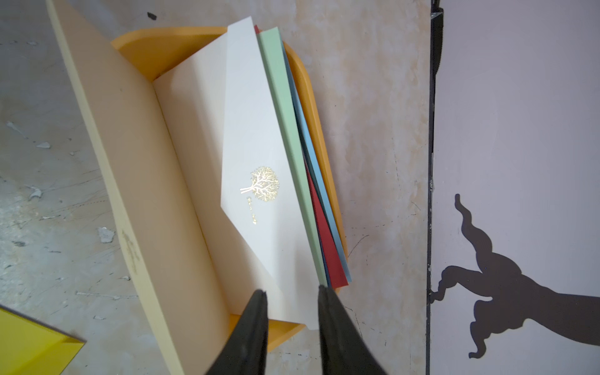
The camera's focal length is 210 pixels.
depth to pixel (528, 177) (millimetres):
299
farther target (pixel (277, 61), pixel (499, 203)):
pixel (499, 203)
pixel (352, 110) distance from lens (millimetres):
297
pixel (165, 113) depth (from camera) (millimetres):
184
pixel (277, 61) to pixel (218, 357) straight line (millimetres):
160
